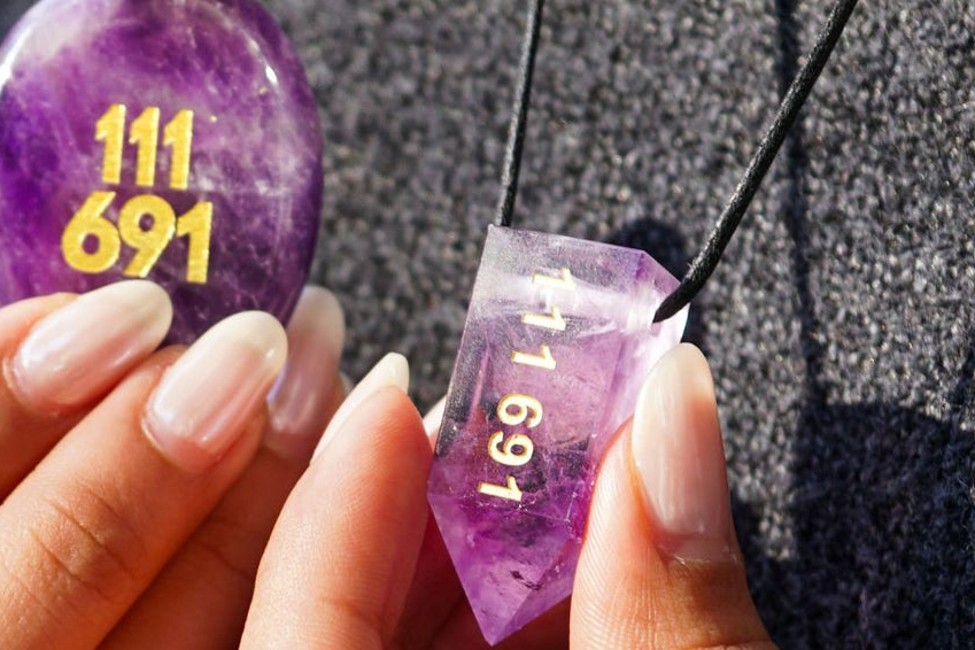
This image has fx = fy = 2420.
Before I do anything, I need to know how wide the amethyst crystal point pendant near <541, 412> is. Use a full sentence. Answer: The true width of the amethyst crystal point pendant near <541, 412> is 0.015 m.
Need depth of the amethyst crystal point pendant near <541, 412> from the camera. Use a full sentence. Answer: The distance from the camera to the amethyst crystal point pendant near <541, 412> is 0.206 m.
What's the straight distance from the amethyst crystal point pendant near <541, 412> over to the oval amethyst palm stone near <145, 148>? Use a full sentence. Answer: From the amethyst crystal point pendant near <541, 412> to the oval amethyst palm stone near <145, 148> it is 0.048 m.
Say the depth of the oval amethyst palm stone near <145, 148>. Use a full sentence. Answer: The photo places the oval amethyst palm stone near <145, 148> at a depth of 0.227 m.
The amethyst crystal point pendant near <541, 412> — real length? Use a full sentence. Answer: Tip to tip, the amethyst crystal point pendant near <541, 412> measures about 0.035 m.
